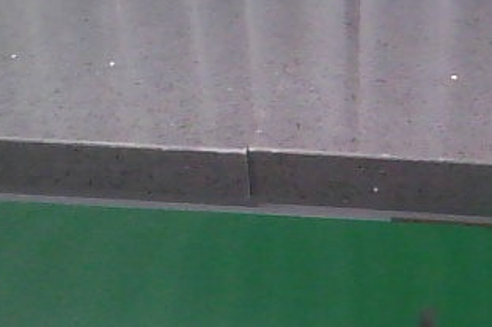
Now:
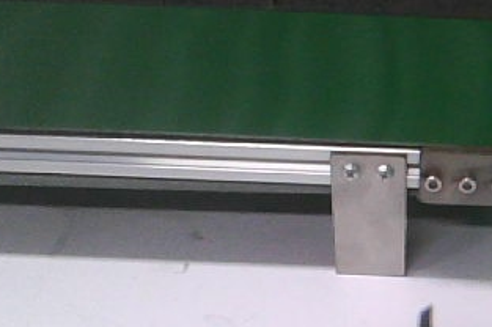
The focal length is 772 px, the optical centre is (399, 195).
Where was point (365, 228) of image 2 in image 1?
out of view
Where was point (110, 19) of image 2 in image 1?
[101, 225]
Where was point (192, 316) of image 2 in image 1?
out of view
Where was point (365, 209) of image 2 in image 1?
out of view
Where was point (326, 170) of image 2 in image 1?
out of view
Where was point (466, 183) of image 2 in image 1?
out of view
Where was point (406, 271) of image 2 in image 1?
out of view
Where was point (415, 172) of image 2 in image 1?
out of view
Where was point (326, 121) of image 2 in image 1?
out of view
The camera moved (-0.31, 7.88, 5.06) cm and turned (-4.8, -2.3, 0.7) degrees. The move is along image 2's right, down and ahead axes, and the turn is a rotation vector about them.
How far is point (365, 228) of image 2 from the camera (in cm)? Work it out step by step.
Same point in image 1: out of view, so can't triangulate
Depth by eye ≈ 35.4 cm
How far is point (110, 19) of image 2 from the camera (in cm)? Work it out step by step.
Same point in image 1: (101, 225)
Lens distortion: small
Without the rotation = (101, 225) rotated by (4.8, 2.3, -0.7) degrees = (136, 164)
Parallax in y = 164 - 19 = 145 px
Pixels from centre = 164 - 195 = -31 px
Depth = (focal length × move down - pixels from centre × move ahead) / parallax = (772 × 7.88 - (-31) × 5.06) / 145 = (6083.36 - (-156.86)) / 145 = 6240.22 / 145 = 43.0 cm
